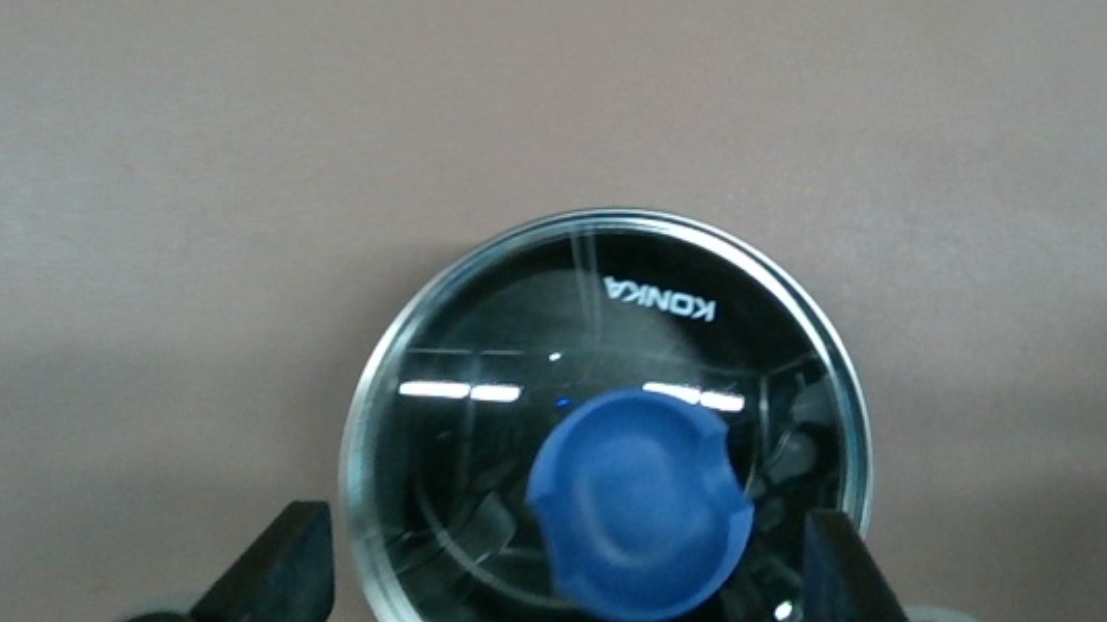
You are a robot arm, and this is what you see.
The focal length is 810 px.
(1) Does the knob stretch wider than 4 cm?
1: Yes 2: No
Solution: 1
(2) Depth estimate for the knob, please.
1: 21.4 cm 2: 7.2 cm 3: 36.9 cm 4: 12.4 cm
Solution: 1
